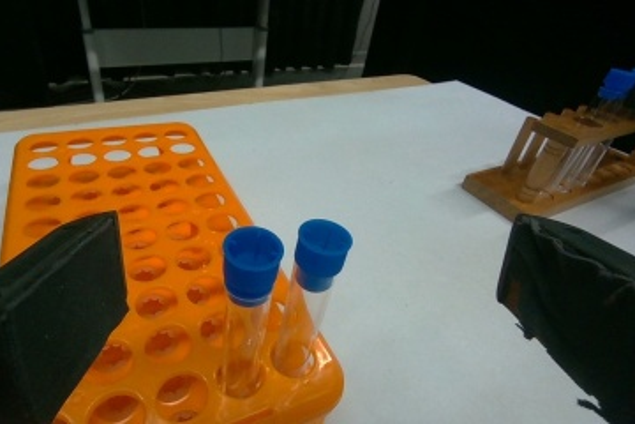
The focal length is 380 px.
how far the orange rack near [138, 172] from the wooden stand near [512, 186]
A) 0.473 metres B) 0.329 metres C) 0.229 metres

B

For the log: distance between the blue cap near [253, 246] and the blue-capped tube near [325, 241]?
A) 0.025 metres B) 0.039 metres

A

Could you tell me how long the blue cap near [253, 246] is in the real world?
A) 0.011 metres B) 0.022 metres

B

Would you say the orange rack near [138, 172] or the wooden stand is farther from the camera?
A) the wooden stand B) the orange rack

A

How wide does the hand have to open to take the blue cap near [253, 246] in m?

0.014 metres

